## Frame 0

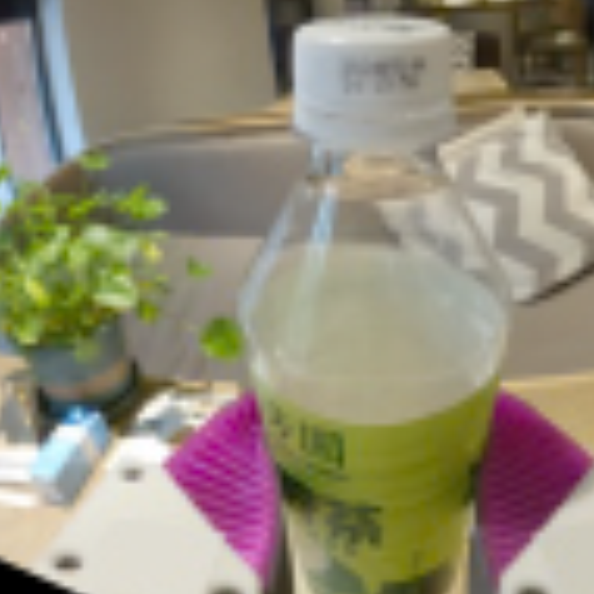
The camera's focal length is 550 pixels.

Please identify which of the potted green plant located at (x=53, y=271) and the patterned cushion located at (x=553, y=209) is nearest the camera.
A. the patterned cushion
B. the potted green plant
B
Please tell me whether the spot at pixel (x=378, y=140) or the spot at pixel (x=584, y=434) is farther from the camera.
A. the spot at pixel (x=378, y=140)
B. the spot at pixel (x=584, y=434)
B
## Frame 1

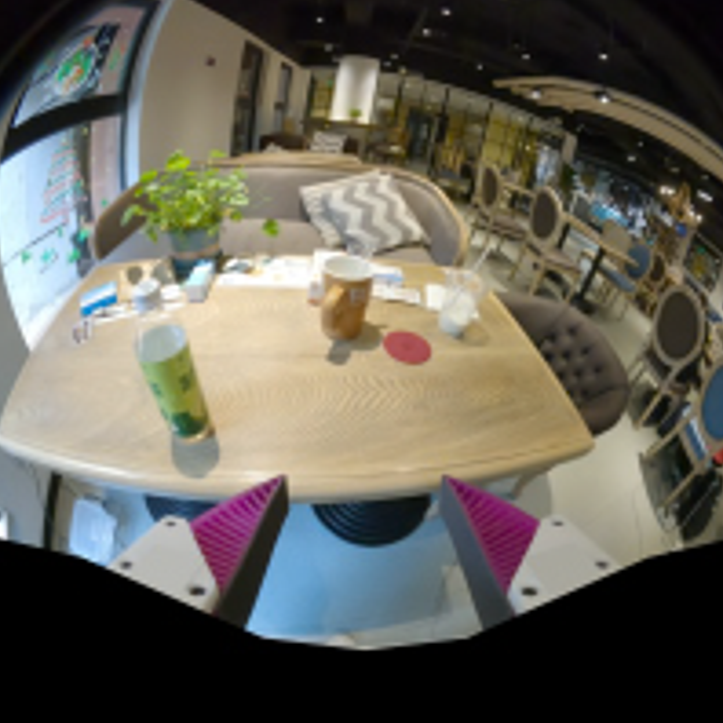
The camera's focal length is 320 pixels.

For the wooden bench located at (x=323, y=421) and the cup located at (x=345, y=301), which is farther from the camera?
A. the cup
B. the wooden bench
A
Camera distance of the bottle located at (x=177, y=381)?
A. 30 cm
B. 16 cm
A
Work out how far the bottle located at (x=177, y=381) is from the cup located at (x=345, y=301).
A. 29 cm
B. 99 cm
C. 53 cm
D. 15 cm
A
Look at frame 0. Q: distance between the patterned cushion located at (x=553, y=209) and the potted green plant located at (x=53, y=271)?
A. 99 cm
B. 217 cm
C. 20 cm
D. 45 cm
A
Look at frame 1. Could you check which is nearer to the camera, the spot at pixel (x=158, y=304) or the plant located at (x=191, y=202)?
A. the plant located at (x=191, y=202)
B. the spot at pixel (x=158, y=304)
B
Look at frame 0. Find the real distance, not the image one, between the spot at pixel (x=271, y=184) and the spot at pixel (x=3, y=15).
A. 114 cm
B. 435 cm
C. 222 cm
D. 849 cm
A
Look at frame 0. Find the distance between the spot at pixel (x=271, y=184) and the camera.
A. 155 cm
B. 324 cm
A
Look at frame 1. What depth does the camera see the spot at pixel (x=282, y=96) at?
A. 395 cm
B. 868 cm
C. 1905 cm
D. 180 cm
A
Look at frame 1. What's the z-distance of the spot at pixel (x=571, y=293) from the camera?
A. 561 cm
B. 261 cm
B
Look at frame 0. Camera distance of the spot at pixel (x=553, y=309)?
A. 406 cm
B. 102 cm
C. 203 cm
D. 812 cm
B
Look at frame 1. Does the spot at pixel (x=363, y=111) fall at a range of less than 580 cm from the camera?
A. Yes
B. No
A
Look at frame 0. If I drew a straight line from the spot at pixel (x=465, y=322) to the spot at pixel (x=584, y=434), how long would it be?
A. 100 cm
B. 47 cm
B
